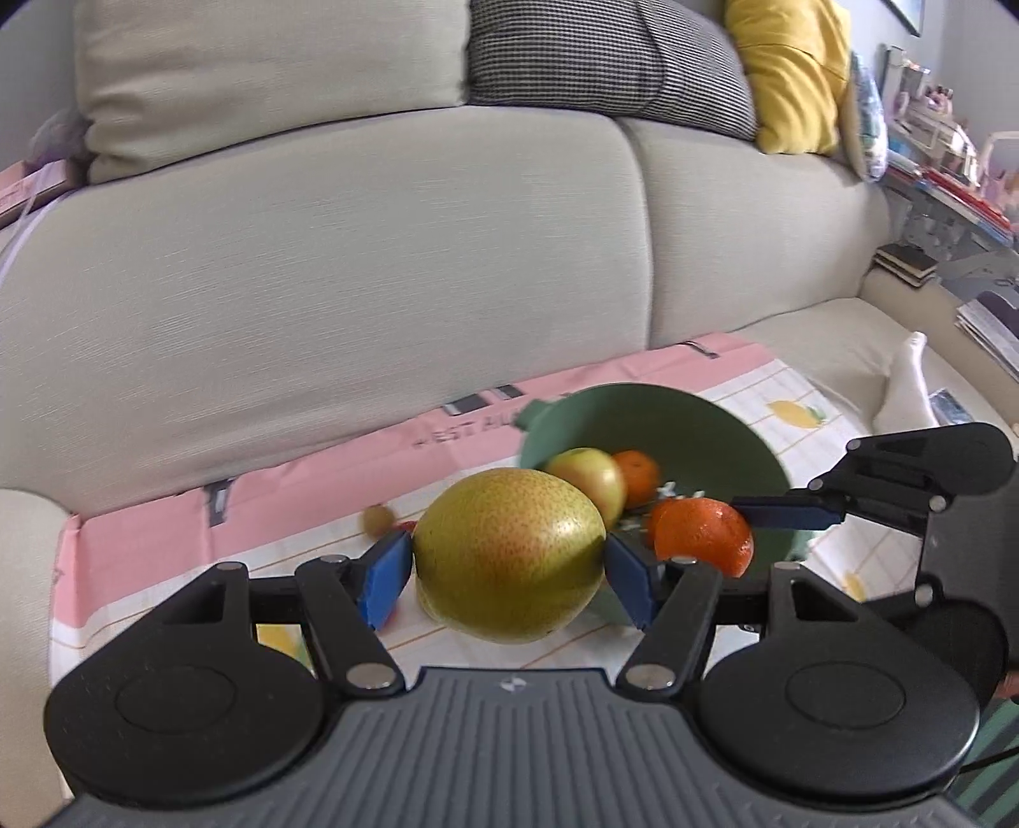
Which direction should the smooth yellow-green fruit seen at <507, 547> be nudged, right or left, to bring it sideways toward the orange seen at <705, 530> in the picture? right
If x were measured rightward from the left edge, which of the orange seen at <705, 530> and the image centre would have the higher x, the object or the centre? the object
